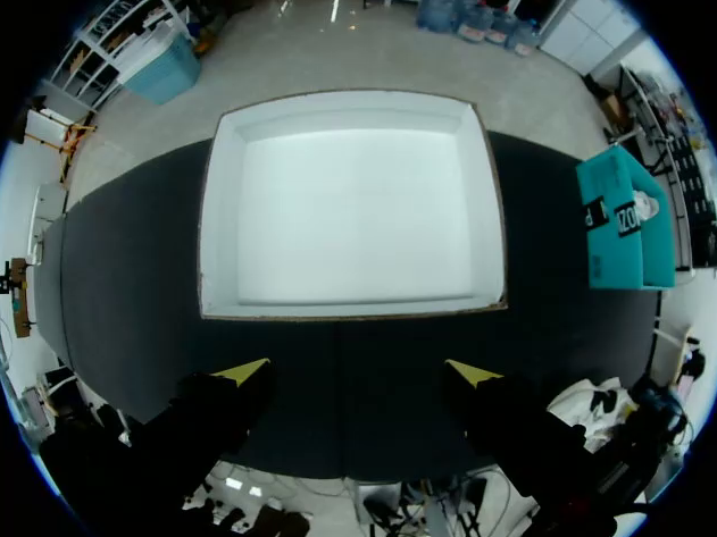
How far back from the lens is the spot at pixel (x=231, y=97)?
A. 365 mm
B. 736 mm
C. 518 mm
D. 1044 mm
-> A.
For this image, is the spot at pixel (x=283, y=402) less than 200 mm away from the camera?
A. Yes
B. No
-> B.
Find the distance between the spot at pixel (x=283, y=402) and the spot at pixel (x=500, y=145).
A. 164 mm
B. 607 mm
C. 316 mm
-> B.
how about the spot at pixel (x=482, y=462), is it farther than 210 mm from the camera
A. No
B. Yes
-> B.
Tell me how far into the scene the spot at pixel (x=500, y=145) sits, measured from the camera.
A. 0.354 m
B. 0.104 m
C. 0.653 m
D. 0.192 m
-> A.
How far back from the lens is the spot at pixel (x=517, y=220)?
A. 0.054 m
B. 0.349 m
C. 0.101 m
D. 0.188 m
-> B.
